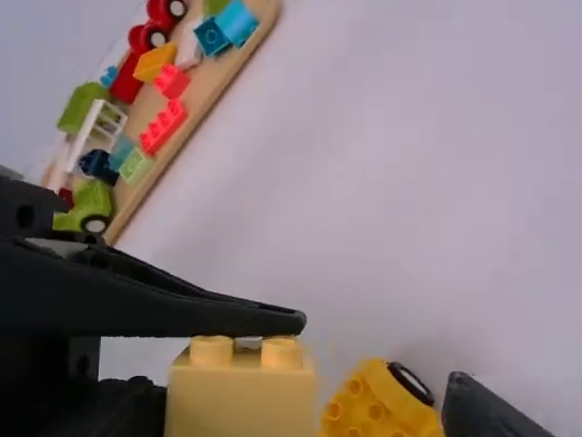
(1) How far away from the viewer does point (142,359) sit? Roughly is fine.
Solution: 0.36 metres
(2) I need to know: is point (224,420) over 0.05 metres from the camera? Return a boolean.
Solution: true
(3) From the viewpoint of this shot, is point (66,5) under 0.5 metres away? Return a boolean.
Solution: false
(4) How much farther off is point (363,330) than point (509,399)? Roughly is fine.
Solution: 0.06 metres
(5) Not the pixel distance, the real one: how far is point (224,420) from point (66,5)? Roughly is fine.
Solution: 0.75 metres
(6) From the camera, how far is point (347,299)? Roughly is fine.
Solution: 0.26 metres
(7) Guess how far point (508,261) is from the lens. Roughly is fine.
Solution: 0.21 metres
